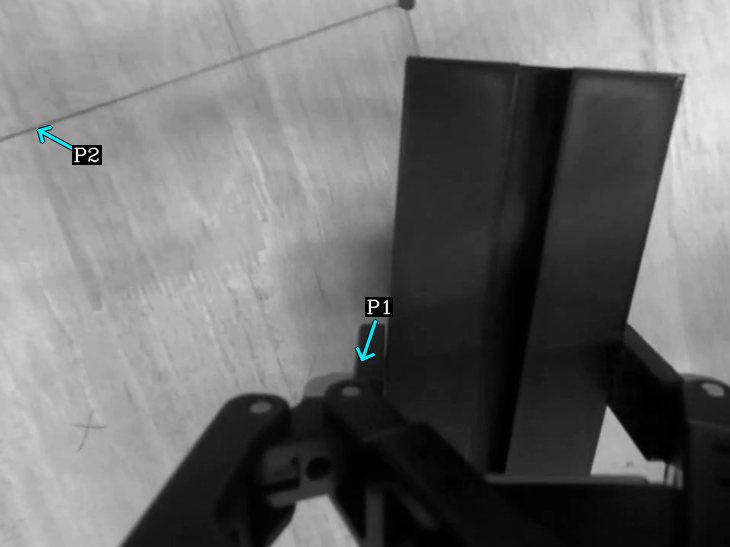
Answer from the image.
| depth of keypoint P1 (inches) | 5.5 |
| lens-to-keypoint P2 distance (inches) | 8.5 |
